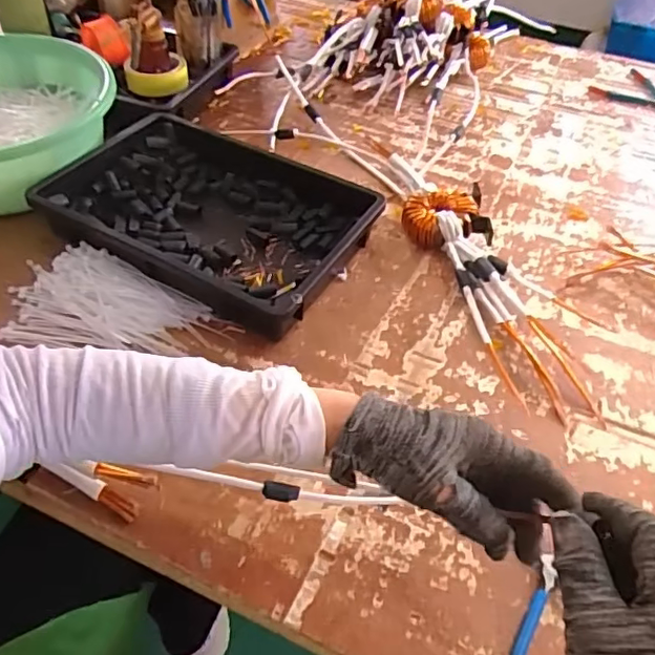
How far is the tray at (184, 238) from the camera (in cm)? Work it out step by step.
Opposite edges: (27, 194), (384, 207)
Actual size ≈ 44.3 cm
Size in pixels = √((384 - 27)² + (207 - 194)²) = 357 px
Focal length ≈ 600 px
Distance = focal length × actual size / size in pixels = 600 × 44.3 / 357 = 74.5 cm
